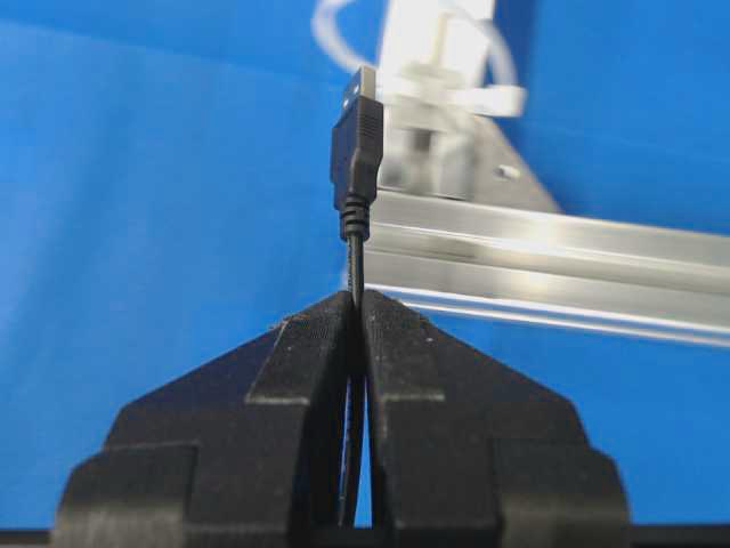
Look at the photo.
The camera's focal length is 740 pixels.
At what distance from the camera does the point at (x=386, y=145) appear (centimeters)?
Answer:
22.2 centimeters
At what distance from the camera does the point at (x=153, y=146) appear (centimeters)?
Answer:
24.7 centimeters
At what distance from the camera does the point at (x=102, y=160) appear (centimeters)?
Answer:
24.5 centimeters
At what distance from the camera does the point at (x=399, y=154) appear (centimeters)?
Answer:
22.1 centimeters
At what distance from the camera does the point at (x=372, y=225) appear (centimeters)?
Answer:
21.7 centimeters
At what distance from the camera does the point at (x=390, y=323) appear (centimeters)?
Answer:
12.2 centimeters
